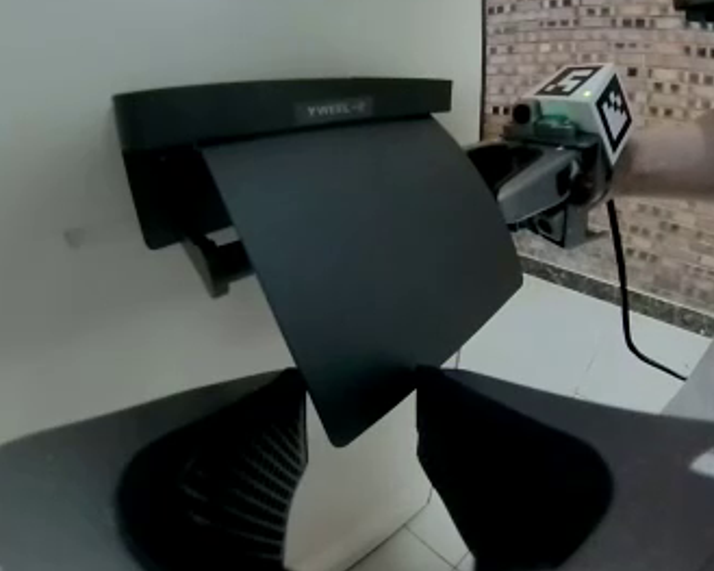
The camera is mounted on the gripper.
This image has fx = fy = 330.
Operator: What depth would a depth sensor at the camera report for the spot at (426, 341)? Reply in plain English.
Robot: Roughly 4.6 inches from the viewpoint.
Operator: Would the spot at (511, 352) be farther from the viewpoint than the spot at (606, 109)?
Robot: Yes.
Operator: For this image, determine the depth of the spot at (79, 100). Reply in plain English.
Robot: I'd estimate 5.1 inches.
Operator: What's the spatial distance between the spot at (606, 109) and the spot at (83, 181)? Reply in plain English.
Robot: Estimated: 14.9 inches.
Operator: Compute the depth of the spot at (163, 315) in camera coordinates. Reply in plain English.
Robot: It's 8.8 inches away.
